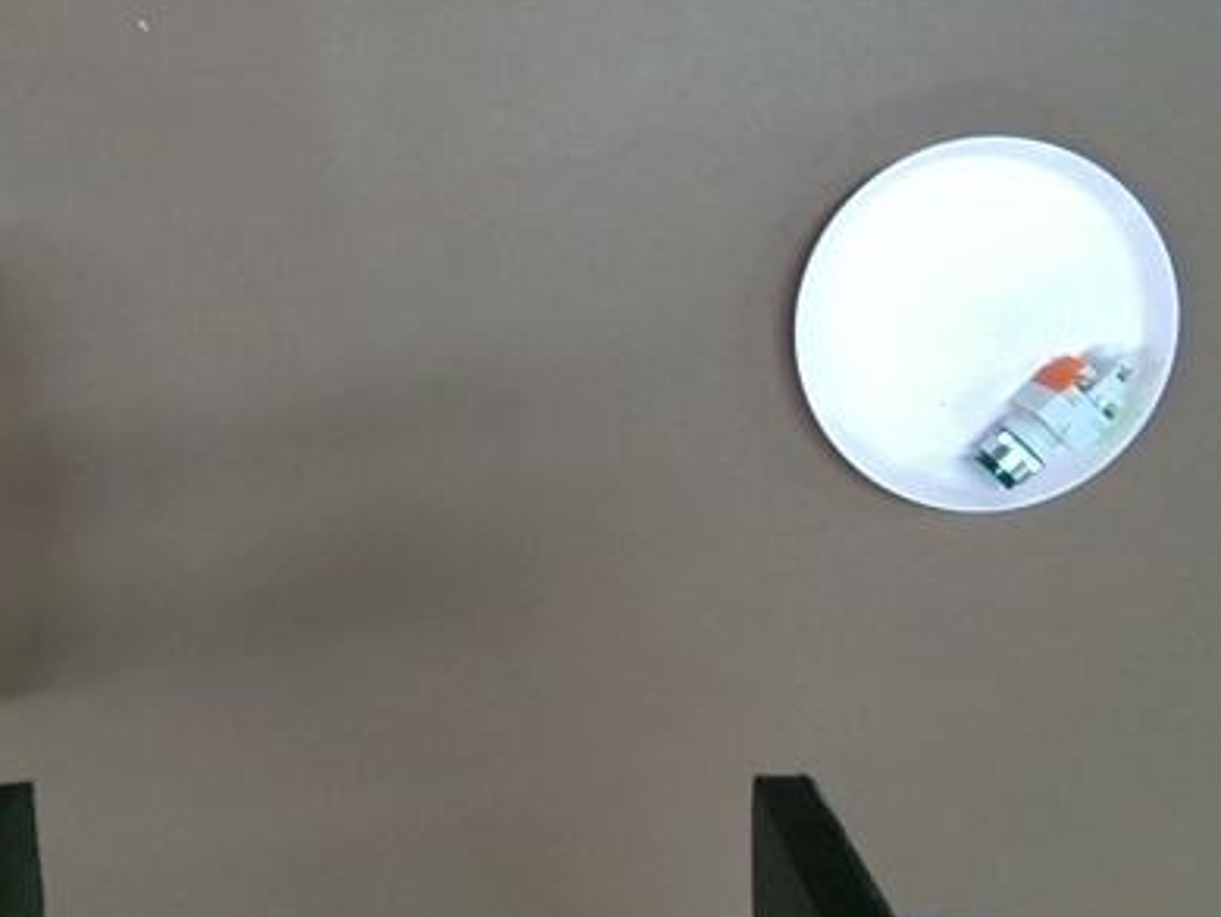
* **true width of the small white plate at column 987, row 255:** 19 centimetres
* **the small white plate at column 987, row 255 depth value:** 60 centimetres
